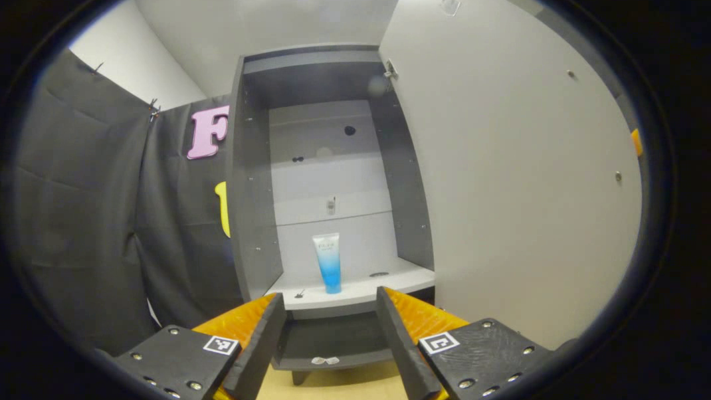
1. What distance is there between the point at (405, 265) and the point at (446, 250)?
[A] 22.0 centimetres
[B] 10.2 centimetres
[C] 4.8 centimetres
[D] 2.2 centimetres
A
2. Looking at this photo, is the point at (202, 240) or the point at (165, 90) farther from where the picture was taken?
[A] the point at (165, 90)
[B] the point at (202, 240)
A
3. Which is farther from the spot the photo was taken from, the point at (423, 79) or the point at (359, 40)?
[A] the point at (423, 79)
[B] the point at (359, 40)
B
